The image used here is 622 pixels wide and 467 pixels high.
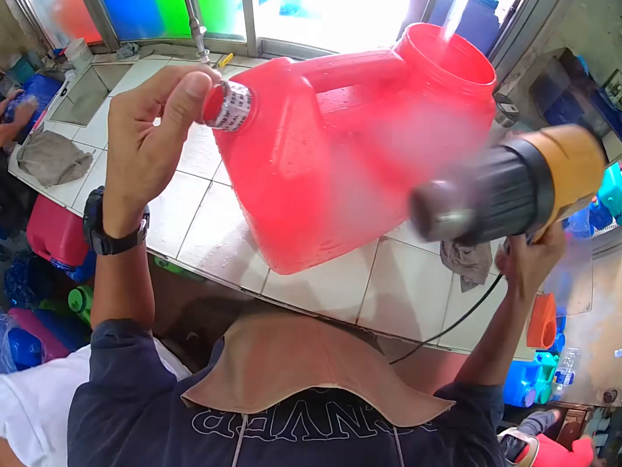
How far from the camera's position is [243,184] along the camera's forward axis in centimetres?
20.8

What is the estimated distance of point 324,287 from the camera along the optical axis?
539mm

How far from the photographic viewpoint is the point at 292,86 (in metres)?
0.18

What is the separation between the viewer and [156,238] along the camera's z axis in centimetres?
54.0

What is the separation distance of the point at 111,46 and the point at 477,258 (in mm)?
1497

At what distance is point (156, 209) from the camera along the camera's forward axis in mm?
549

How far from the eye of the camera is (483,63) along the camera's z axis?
214mm

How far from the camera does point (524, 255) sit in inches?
8.13

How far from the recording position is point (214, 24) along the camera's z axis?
2.198 feet

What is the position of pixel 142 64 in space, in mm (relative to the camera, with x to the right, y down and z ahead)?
(-620, -631, 711)

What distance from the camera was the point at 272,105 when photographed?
0.585 feet

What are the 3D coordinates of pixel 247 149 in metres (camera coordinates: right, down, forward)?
(-0.048, -0.064, 0.196)

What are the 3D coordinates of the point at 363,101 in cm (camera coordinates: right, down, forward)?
(4.6, -11.0, 20.4)
